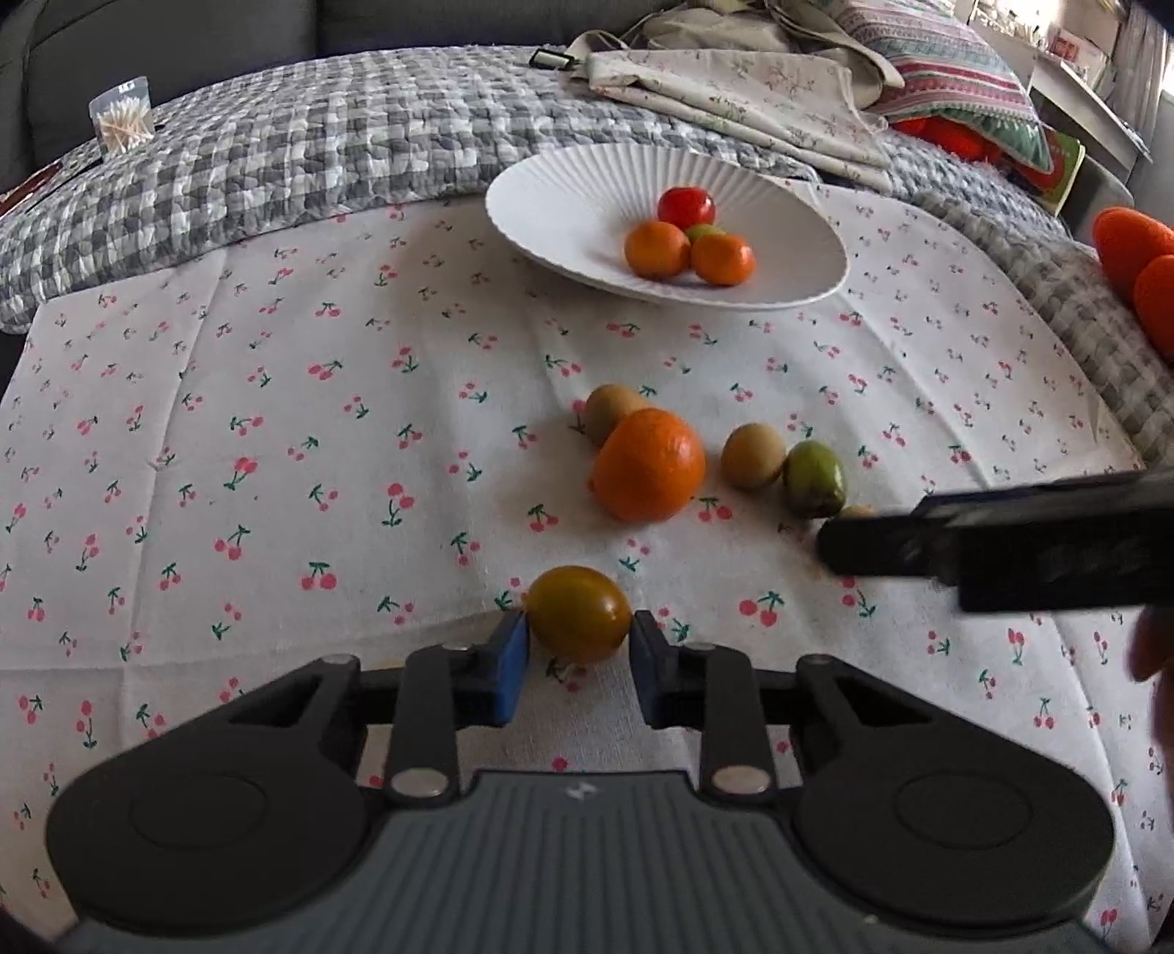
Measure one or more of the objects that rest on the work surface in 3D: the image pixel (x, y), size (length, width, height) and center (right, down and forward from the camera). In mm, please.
small beige potato: [753, 457], [25, 22, 19], [67, -7, 216] mm

